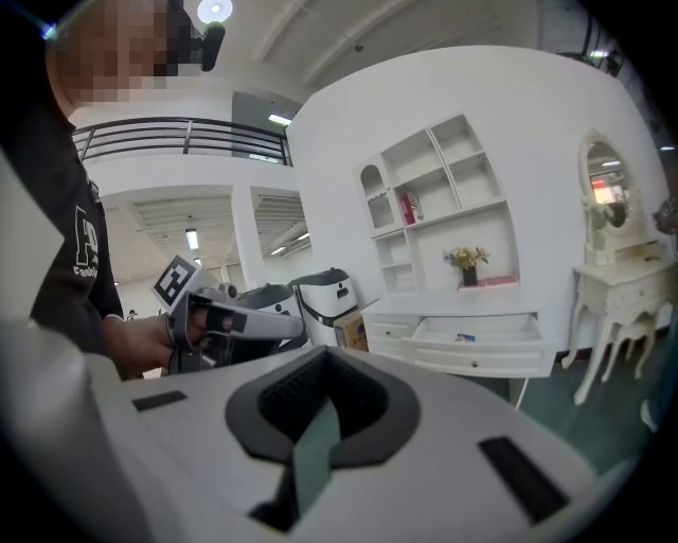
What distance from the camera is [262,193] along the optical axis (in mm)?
2082

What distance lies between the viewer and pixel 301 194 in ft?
7.452

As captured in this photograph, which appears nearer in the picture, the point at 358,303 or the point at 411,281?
the point at 411,281

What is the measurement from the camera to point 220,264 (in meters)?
5.865

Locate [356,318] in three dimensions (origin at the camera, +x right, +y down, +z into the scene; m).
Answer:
(0.184, 0.370, 1.195)

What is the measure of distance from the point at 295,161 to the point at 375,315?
2.540 metres

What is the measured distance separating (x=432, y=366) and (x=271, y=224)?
4.033 metres

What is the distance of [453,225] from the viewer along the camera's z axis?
1.038 meters

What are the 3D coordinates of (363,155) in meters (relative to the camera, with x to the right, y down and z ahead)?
(0.322, -1.183, 1.424)

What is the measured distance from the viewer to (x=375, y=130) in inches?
49.64

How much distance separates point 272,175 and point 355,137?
1.245 metres

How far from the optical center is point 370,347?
1073mm

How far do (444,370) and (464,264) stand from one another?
0.694m

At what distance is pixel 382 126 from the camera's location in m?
1.198

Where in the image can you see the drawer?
[477, 355]

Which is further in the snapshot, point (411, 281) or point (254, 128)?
point (254, 128)

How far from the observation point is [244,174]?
1732mm

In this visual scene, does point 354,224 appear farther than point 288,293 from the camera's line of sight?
Yes
